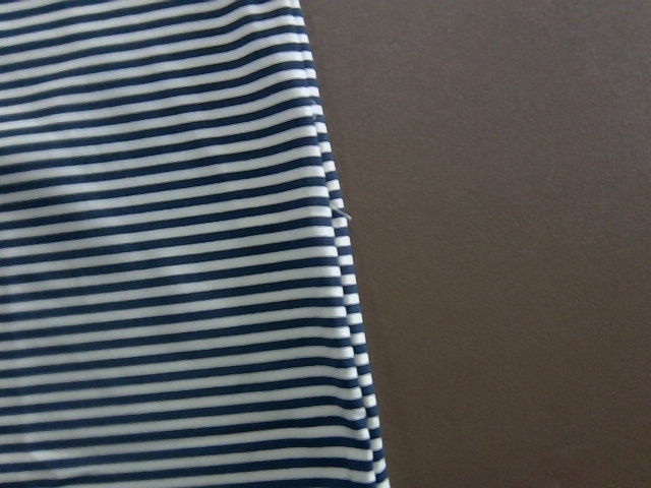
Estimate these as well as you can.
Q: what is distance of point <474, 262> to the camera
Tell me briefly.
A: The camera is 155 mm from point <474, 262>.
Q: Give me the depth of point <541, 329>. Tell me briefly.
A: That's 153 mm.
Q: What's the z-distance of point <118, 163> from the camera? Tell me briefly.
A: Close to 166 mm.
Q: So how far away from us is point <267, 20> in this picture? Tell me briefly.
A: Somewhere near 163 mm.
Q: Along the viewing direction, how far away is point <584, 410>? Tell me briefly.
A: The depth is 150 mm.
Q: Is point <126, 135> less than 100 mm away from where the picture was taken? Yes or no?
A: no
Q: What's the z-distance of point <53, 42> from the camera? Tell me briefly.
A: Estimated at 172 mm.
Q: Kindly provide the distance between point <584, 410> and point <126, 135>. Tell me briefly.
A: Roughly 179 mm in a straight line.
